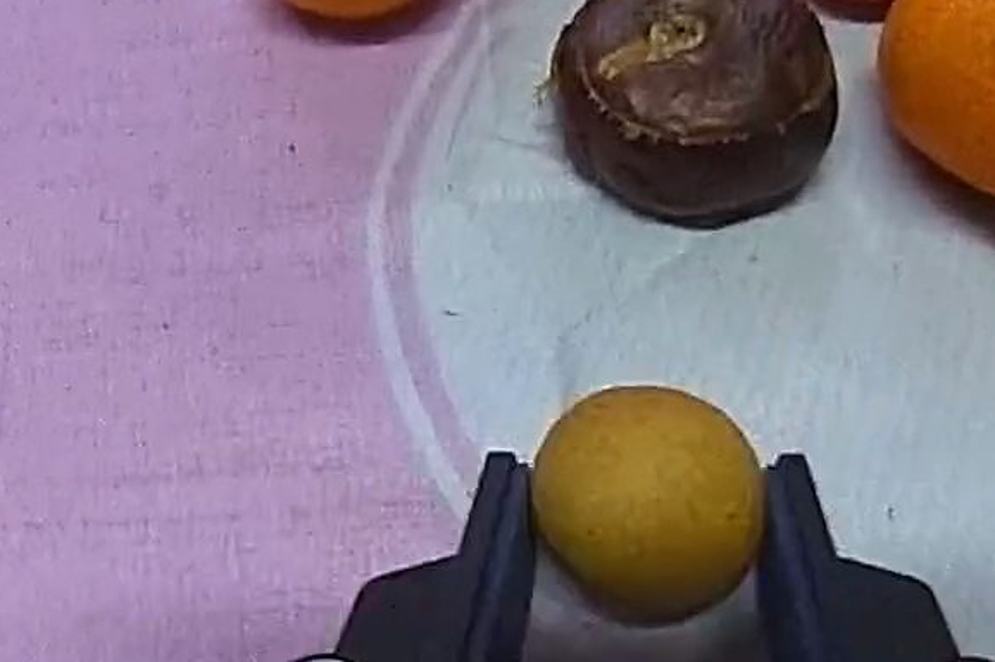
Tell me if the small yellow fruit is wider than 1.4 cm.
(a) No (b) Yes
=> (b) Yes
